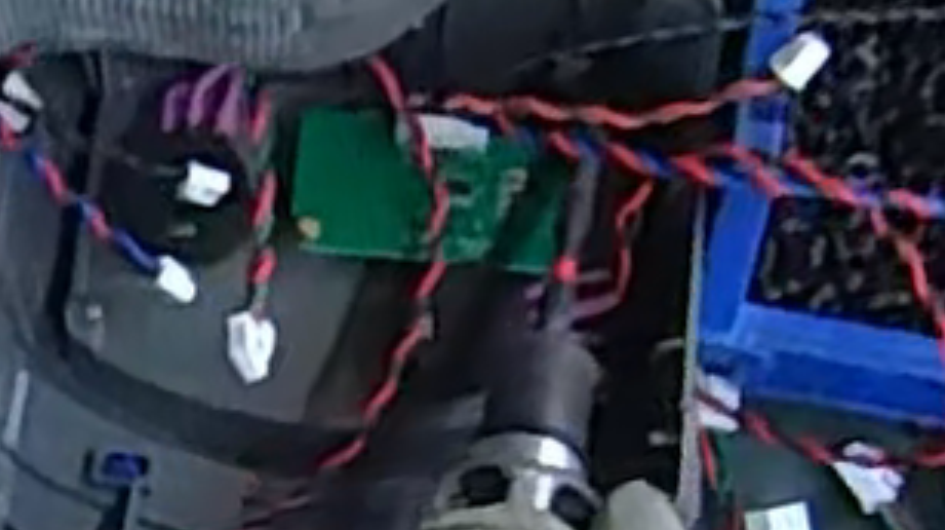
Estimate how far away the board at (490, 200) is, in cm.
45.5
